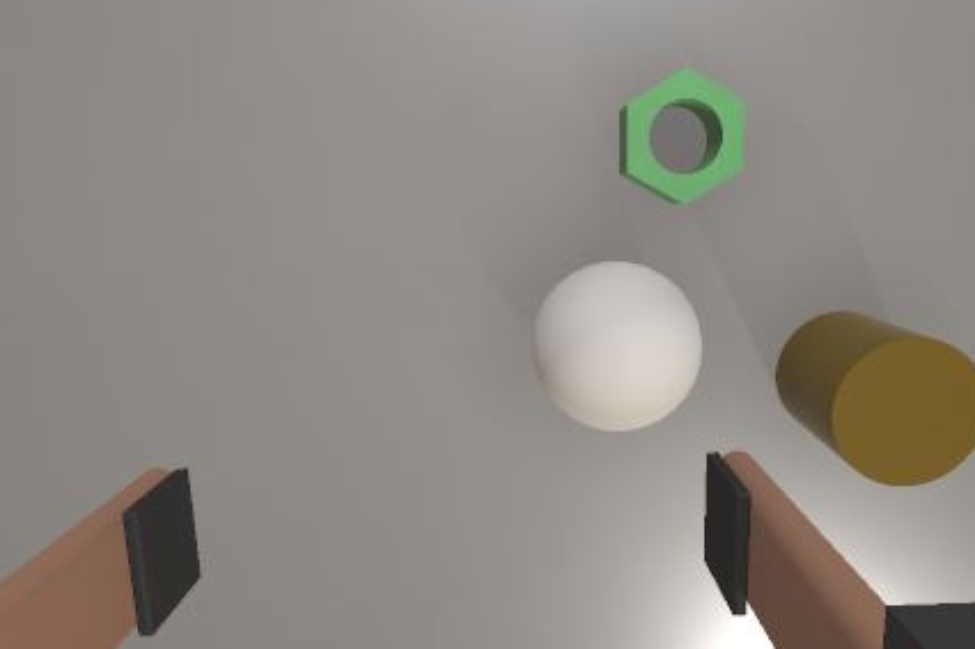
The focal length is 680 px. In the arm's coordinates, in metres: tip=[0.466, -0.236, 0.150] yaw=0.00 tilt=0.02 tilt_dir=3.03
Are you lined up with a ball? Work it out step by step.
Ball: pixel (615, 345)
Going straight down, the gripper lands at: (496, 327)
Offset right in the picture ≈ 0.038 m
Offset up in the picture ≈ 0.005 m (measured parallel to the ground, though from here the point appears below the landing spot)
Picture right, in the arm's axes = (cos(yaw), sin(yaw)) = (cos(0.00), sin(0.00)) = (1.000, 0.000)
Picture up, in the arm's axes = (-sin(yaw), cos(yaw)) = (0.000, 1.000)
Move = offset right × picture right + offset up × picture up = 0.038 × (1.000, 0.000) + 0.005 × (0.000, 1.000) = (0.038, 0.005) m
Goal = tip + move = (0.466, -0.236) + (0.038, 0.005) = (0.504, -0.231) m
Length of the move = √(0.038² + 0.005²) = 0.038 m
Lined up (within 0.02 m)? 0.038 ≥ 0.02, so no
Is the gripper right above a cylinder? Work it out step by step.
Cylinder: pixel (884, 397)
Going straight down, the gripper lands at: (496, 327)
Offset right in the picture ≈ 0.123 m
Offset up in the picture ≈ -0.016 m
Picture right, in the arm's axes = (cos(yaw), sin(yaw)) = (cos(0.00), sin(0.00)) = (1.000, 0.000)
Picture up, in the arm's axes = (-sin(yaw), cos(yaw)) = (0.000, 1.000)
Move = offset right × picture right + offset up × picture up = 0.123 × (1.000, 0.000) + (-0.016) × (0.000, 1.000) = (0.123, -0.016) m
Goal = tip + move = (0.466, -0.236) + (0.123, -0.016) = (0.589, -0.252) m
Length of the move = √(0.123² + (-0.016)²) = 0.124 m
Lined up (within 0.02 m)? 0.124 ≥ 0.02, so no
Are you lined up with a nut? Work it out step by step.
Nut: pixel (716, 127)
Going straight down, the gripper lands at: (496, 327)
Offset right in the picture ≈ 0.078 m
Offset up in the picture ≈ 0.070 m
Picture right, in the arm's axes = (cos(yaw), sin(yaw)) = (cos(0.00), sin(0.00)) = (1.000, 0.000)
Picture up, in the arm's axes = (-sin(yaw), cos(yaw)) = (0.000, 1.000)
Move = offset right × picture right + offset up × picture up = 0.078 × (1.000, 0.000) + 0.070 × (0.000, 1.000) = (0.078, 0.070) m
Goal = tip + move = (0.466, -0.236) + (0.078, 0.070) = (0.544, -0.166) m
Length of the move = √(0.078² + 0.070²) = 0.105 m
Lined up (within 0.02 m)? 0.105 ≥ 0.02, so no
